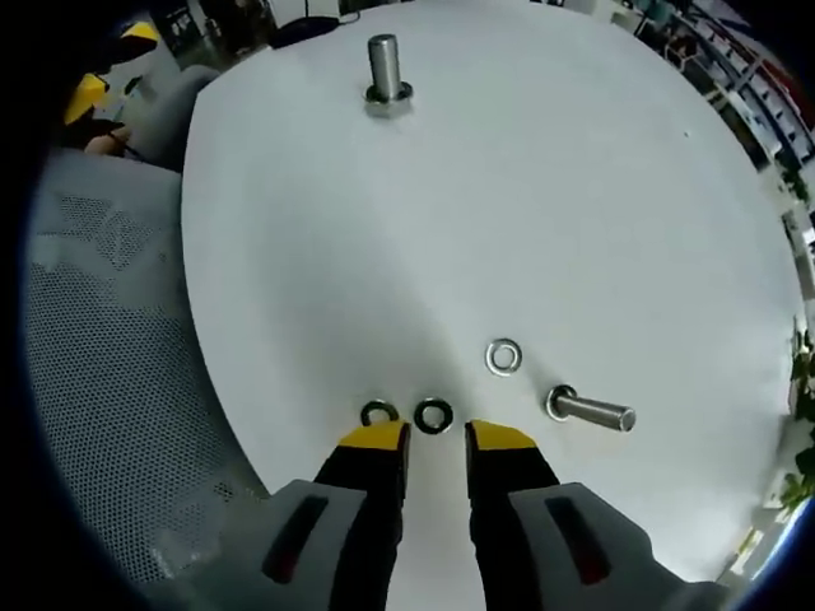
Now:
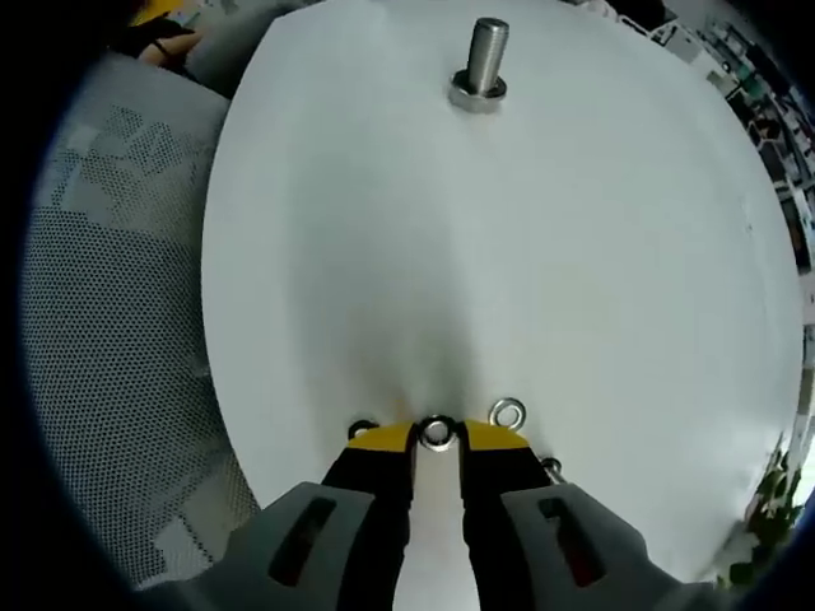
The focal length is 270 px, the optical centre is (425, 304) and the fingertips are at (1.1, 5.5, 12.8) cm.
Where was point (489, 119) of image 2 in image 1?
[405, 118]
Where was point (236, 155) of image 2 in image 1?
[200, 222]
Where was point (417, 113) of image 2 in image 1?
[342, 133]
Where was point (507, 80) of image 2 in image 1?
[410, 82]
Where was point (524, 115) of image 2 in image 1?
[433, 105]
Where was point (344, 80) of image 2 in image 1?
[274, 126]
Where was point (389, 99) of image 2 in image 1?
[316, 129]
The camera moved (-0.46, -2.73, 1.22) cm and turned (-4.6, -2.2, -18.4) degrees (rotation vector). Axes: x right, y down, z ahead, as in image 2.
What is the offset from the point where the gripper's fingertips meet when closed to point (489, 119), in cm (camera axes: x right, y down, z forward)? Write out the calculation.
Same point in image 1: (405, 118)
Lens distortion: too large to triangulate
Depth by eye ≈ 14.4 cm
Right of the camera ≈ 4.2 cm
Down from the camera ≈ -12.2 cm
Offset = (right, down, depth) - fingertips = (4.2, -12.2, 14.4) - (1.1, 5.5, 12.8) = (3.1, -17.7, 1.6) cm
Between the fingers? no
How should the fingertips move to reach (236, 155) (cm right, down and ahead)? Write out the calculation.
Same point in image 1: (200, 222)
Lens distortion: too large to triangulate
Depth by eye ≈ 14.2 cm
Right of the camera ≈ -14.2 cm
Down from the camera ≈ -11.2 cm
Offset = (right, down, depth) - fingertips = (-14.2, -11.2, 14.2) - (1.1, 5.5, 12.8) = (-15.3, -16.7, 1.4) cm
Between the fingers? no
